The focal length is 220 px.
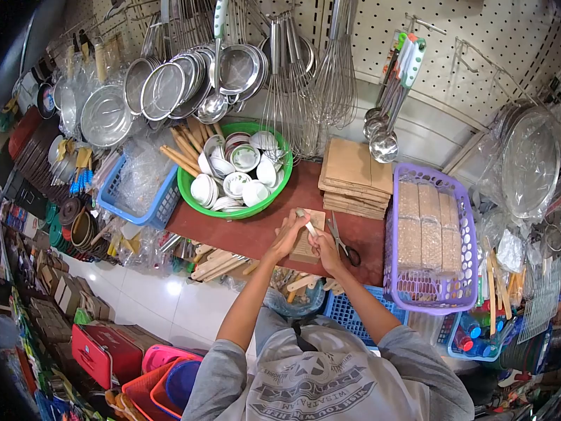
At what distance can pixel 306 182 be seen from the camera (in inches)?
28.10

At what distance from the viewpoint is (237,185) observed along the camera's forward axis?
64.6cm

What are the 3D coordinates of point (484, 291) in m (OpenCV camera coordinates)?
(0.737, 0.299, 0.475)

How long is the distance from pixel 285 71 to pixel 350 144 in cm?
33.6

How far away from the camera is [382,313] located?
399 mm

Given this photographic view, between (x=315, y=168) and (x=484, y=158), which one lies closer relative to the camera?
(x=484, y=158)

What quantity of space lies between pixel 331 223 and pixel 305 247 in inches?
6.28

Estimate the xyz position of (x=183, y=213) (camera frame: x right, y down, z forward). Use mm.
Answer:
(-334, 9, 687)

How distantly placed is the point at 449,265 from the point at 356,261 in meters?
0.300

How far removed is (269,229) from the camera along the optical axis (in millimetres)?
642

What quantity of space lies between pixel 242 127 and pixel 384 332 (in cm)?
72.2

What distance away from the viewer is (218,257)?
989 millimetres

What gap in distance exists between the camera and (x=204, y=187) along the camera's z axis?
58.7 centimetres

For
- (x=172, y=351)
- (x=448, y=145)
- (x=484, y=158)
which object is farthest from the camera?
(x=172, y=351)

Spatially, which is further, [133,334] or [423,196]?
[133,334]

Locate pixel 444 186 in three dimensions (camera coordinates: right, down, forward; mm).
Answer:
(580, -87, 602)

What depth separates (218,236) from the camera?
2.106 ft

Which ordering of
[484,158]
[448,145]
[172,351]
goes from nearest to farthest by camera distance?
[484,158], [448,145], [172,351]

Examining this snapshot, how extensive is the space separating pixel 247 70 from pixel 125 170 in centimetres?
58.6

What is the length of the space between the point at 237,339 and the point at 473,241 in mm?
713

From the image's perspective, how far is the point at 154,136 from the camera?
2.186 feet

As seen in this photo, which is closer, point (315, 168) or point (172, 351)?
point (315, 168)

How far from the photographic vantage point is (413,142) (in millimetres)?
594
